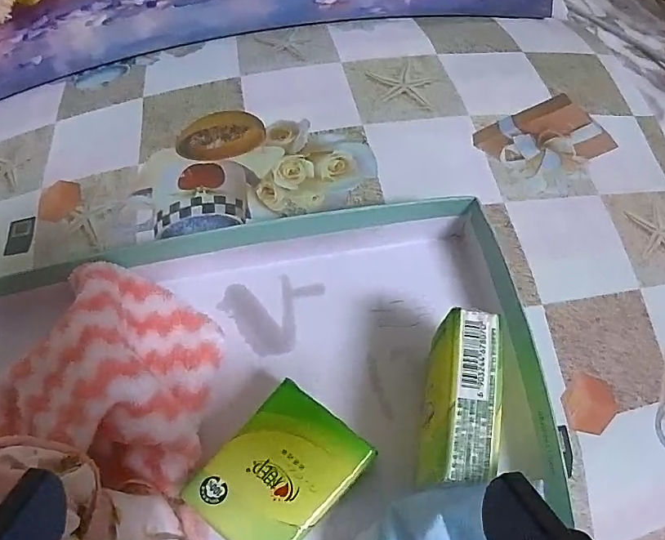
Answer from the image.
How far is it from the box at (462, 397) over to point (48, 320)? Use inches.
7.9 inches

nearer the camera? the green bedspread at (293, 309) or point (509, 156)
no green bedspread in this image

Camera-to-point (278, 11) range? Use inches.
12.9 inches

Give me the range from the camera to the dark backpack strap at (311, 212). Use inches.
not in the image

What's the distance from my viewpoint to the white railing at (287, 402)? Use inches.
can't see any white railing

Work out how far point (433, 184) is from the camera's viewpoint. Use inches.
10.5 inches

